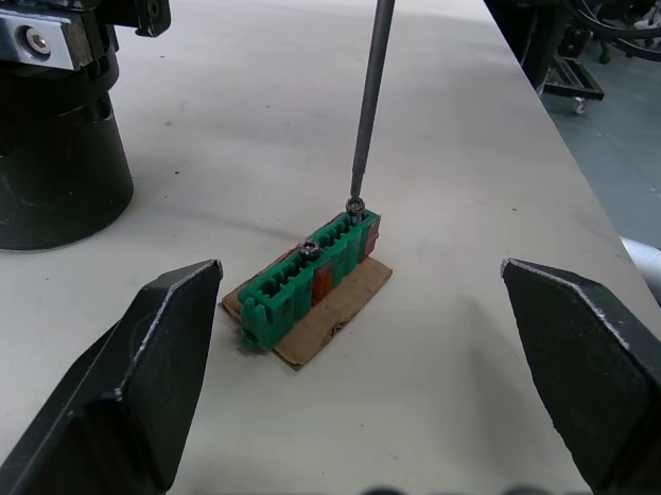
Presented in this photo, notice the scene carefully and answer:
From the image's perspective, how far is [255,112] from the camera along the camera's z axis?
0.628ft

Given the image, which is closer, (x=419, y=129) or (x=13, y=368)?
(x=13, y=368)

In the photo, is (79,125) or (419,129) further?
(419,129)

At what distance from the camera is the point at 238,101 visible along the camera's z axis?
7.82 inches

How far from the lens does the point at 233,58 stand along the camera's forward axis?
0.238 meters

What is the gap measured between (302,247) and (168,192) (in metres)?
0.065

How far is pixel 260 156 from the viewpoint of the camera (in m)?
0.164

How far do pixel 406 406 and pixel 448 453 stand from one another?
0.012 metres

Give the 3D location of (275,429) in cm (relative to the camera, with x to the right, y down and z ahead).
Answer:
(-1.2, 3.8, 8.7)

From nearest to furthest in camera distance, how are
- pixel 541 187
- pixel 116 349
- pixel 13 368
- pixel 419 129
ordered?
pixel 116 349 → pixel 13 368 → pixel 541 187 → pixel 419 129

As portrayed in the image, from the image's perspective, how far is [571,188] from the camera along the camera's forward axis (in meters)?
0.163

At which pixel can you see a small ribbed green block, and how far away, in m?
(310, 279), 0.102 m

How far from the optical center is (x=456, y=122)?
198 millimetres

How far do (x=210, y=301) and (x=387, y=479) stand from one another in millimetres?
52

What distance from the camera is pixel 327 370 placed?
0.323ft

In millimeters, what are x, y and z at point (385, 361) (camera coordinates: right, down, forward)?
(13, 28, 101)

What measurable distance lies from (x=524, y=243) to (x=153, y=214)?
0.397 feet

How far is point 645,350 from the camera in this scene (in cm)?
6.1
